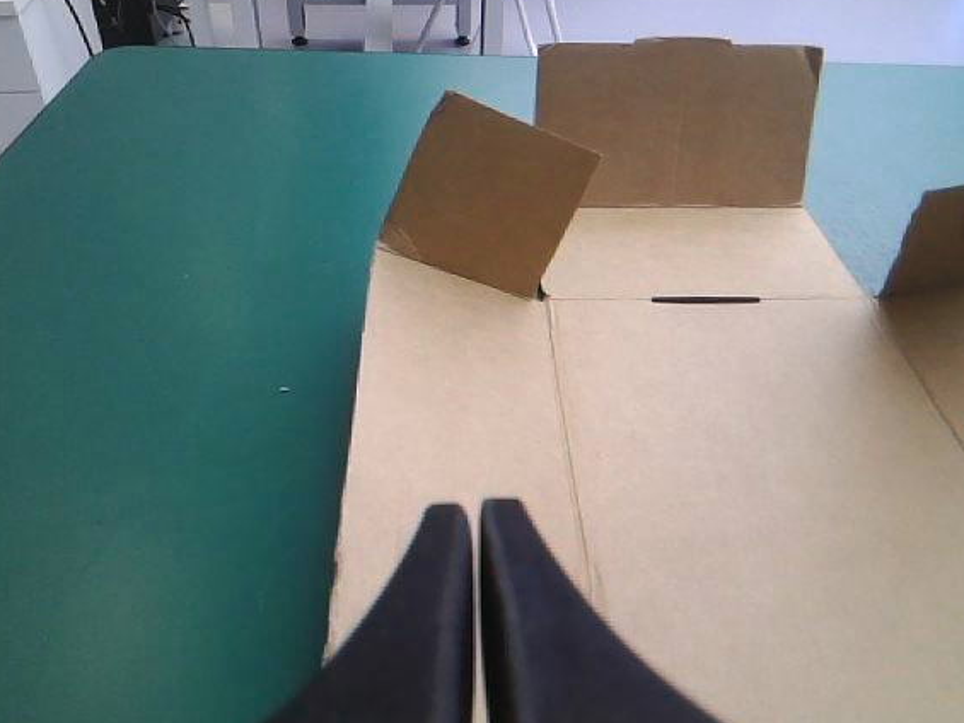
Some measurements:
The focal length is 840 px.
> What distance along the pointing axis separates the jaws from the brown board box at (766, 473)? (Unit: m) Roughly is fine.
0.22 metres
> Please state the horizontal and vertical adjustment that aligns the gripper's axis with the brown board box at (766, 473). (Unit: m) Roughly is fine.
right: 0.13 metres and down: 0.11 metres
